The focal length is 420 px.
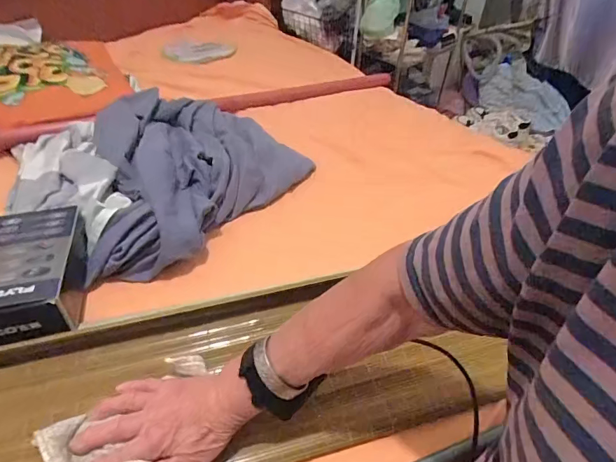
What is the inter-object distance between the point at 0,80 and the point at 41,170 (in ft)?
1.027

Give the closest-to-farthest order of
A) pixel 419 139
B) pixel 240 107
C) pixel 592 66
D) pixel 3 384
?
1. pixel 3 384
2. pixel 240 107
3. pixel 419 139
4. pixel 592 66

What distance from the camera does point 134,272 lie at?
614 mm

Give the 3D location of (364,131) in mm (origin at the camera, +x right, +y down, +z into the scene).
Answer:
(159, -281, 1182)

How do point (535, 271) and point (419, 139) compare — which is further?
point (419, 139)

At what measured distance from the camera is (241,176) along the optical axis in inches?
29.55

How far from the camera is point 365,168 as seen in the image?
2.779 ft

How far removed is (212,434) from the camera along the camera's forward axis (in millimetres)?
399

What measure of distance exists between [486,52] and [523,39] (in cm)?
16.7

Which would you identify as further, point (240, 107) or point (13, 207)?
point (240, 107)

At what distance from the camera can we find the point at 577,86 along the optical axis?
1.710 meters

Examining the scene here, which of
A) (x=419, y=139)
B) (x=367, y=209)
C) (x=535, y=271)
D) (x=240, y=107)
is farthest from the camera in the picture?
(x=419, y=139)

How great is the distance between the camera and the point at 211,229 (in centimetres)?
70.0

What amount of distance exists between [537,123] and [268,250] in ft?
4.358

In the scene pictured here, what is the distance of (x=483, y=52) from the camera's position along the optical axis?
1.654 m

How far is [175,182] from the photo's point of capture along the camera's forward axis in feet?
2.217

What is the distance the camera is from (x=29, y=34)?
133.5cm

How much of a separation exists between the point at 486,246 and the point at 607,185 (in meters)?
0.081

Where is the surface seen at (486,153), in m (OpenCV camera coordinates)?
(0.389, -0.168, 0.913)

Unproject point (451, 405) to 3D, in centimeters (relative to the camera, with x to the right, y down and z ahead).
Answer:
(16.3, 19.8, 47.6)

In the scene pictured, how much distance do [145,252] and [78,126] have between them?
40.5 centimetres

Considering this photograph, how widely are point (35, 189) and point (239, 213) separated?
0.341 m

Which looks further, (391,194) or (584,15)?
(584,15)
